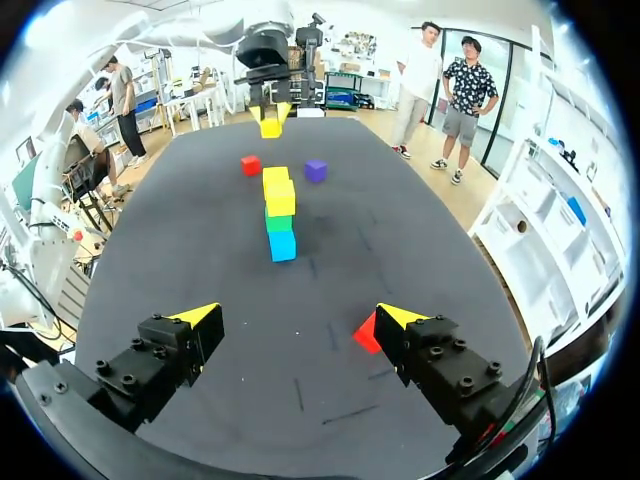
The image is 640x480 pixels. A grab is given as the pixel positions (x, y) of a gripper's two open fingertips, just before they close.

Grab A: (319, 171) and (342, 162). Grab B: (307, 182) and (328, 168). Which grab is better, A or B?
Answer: B

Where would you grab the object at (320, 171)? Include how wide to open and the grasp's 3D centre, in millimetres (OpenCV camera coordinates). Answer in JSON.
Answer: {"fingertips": [[303, 181], [329, 169]], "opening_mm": 69, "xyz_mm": [19, -113, 394]}

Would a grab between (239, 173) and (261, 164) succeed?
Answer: Yes

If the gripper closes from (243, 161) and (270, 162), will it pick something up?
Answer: No

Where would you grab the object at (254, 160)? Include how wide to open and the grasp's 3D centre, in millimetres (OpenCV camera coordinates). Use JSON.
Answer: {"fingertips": [[239, 172], [263, 165]], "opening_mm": 54, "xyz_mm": [-115, -133, 412]}

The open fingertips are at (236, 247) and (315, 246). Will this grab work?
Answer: No

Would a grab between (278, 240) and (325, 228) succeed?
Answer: No

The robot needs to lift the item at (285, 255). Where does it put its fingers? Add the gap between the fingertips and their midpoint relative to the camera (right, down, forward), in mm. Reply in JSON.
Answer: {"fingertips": [[258, 207], [303, 203]], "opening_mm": 53, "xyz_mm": [-31, -34, 249]}

